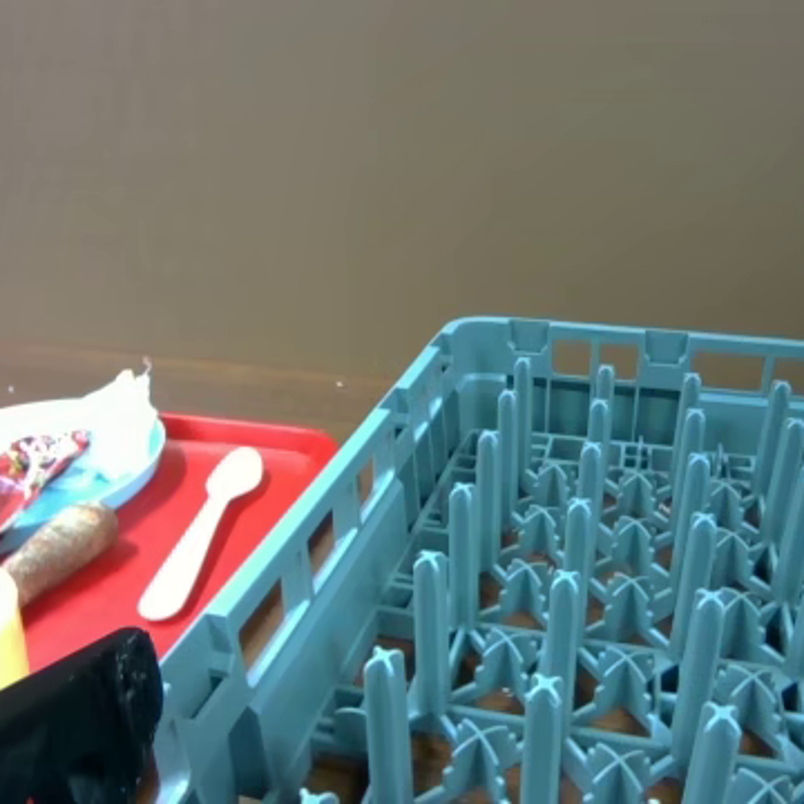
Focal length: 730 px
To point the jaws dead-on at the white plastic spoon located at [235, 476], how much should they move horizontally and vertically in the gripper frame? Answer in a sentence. Shift 0.180 metres to the left and 0.173 metres down.
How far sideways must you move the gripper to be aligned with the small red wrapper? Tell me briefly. 0.298 metres to the left, more or less.
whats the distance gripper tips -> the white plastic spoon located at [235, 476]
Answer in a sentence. It measures 0.422 metres.
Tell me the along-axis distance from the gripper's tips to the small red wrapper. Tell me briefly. 0.299 metres along the approach axis.
